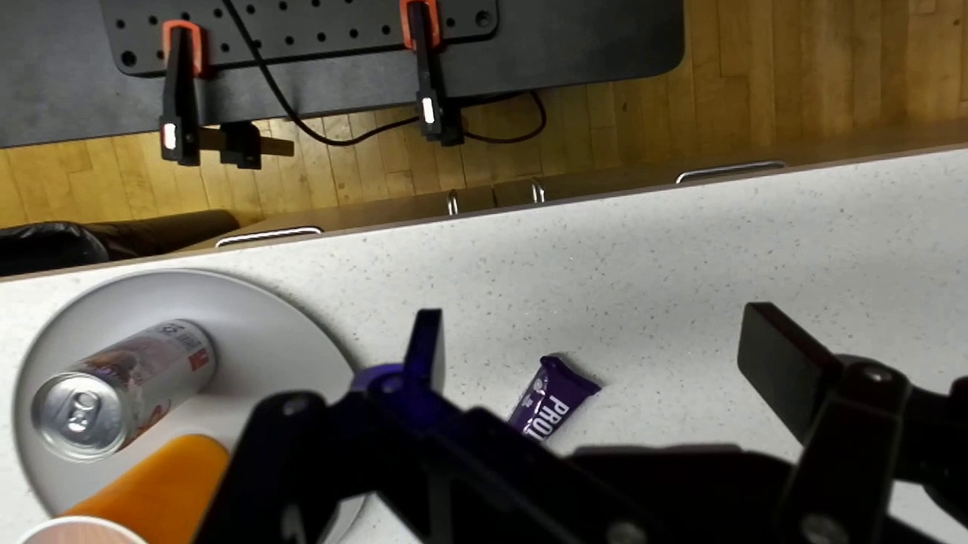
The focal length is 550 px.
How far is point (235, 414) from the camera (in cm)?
42.2
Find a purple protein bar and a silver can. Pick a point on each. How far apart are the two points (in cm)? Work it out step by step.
Purple protein bar: at (560, 390), depth ≈ 40.5 cm
Silver can: at (112, 395), depth ≈ 30.7 cm
Difference across the image ≈ 26.2 cm
Depth difference = 40.5 - 30.7 = 9.8 cm
Distance = √(difference across the image² + depth difference²) = √(26.2² + 9.8²) = 28.0 cm
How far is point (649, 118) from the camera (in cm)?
122.7
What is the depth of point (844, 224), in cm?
40.0
